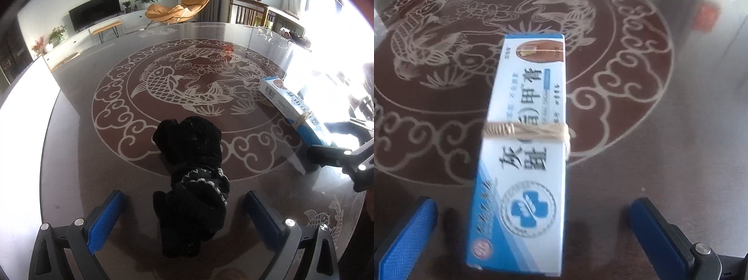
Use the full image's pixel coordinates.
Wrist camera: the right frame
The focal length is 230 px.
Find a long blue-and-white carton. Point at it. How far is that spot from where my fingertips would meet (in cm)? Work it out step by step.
Where the fingertips would meet: pixel (532, 195), depth ≈ 12.9 cm
Long blue-and-white carton: pixel (523, 160), depth ≈ 10.1 cm
Forward = object depth − fingertip depth = 10.1 − 12.9 = -2.8 cm
Right of the fingertips ≈ -0.4 cm
Down from the fingertips ≈ -2.4 cm
Distance = √(forward² + right² + down²) = √((-2.8)² + (-0.4)² + (-2.4)²) = 3.7 cm
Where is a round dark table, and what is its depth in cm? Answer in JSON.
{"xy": [694, 137], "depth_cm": 12.4}
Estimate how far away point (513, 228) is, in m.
0.088
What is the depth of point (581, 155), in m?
0.126
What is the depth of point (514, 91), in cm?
12.0
